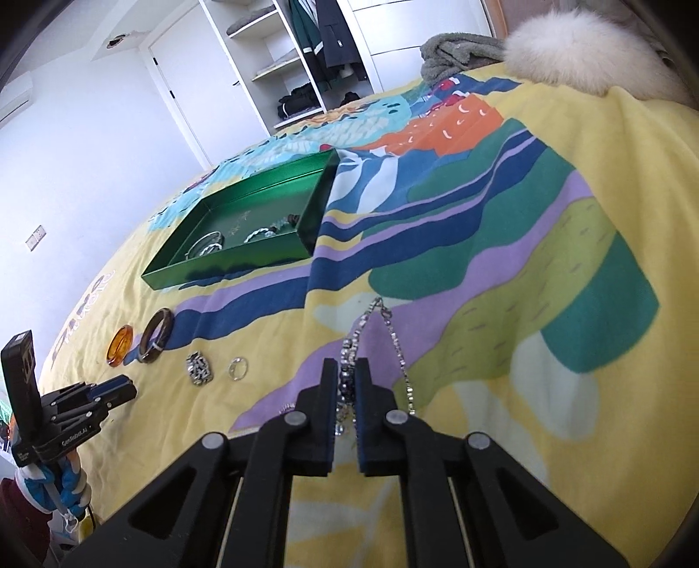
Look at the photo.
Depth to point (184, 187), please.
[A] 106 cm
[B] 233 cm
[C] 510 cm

[A]

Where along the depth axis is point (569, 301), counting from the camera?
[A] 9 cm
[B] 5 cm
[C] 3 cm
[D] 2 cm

[A]

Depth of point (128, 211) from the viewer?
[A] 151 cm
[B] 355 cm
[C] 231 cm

[A]

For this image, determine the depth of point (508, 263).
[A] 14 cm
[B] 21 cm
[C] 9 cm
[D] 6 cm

[A]

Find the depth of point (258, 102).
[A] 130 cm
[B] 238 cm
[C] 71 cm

[A]

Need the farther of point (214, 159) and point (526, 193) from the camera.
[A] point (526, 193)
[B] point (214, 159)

[B]

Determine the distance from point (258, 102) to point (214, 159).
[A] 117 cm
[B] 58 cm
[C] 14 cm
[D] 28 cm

[A]

